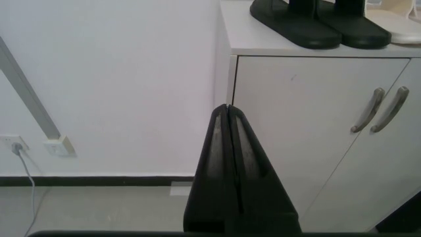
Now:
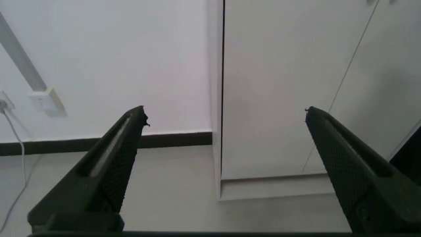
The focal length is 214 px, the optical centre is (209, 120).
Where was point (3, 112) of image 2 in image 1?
[18, 153]
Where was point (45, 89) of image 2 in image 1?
[58, 137]
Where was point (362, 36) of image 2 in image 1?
[346, 152]
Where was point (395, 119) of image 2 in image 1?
[372, 200]
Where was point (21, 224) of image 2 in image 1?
out of view
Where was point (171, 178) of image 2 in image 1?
[170, 219]
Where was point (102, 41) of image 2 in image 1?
[115, 103]
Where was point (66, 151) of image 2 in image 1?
[73, 185]
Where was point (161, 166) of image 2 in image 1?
[162, 206]
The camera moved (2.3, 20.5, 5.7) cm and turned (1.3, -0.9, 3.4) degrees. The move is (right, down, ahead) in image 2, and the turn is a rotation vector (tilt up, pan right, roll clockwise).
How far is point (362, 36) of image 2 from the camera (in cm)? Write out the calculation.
In image 1: (346, 152)
Lens distortion: small
Without the rotation = (346, 152) rotated by (-1.3, 0.9, -3.4) degrees = (353, 149)
Parallax in y = 149 - 36 = 113 px
Pixels from centre = 149 - 120 = 29 px
Depth = (focal length × move down - pixels from centre × move ahead) / parallax = (214 × 20.5 - 29 × 5.7) / 113 = (4387 - 165.3) / 113 = 4221.7 / 113 = 37.4 cm
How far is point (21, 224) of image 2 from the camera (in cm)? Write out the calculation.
In image 1: out of view, so can't triangulate
Estimated depth ≈ 66.2 cm
